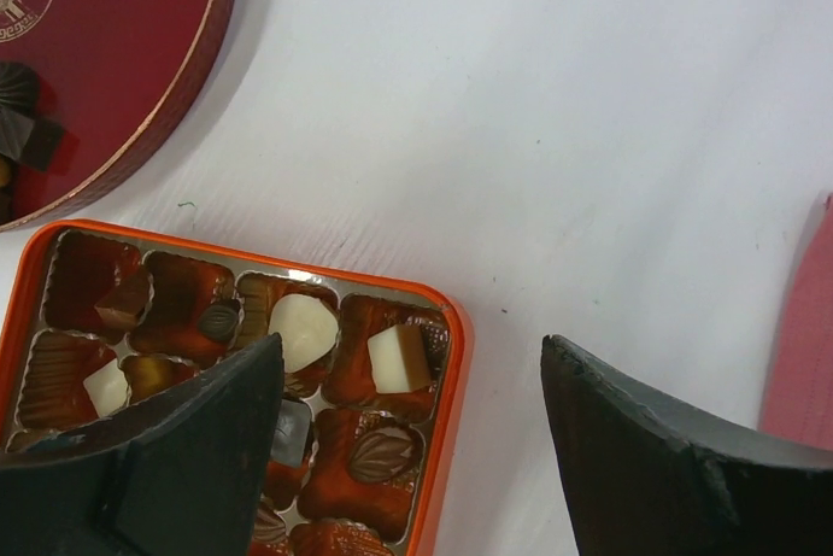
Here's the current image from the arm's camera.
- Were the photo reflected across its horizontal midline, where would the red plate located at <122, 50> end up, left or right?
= left
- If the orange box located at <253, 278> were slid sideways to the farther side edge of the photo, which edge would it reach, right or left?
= right
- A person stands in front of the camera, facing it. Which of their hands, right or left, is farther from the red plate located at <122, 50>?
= left
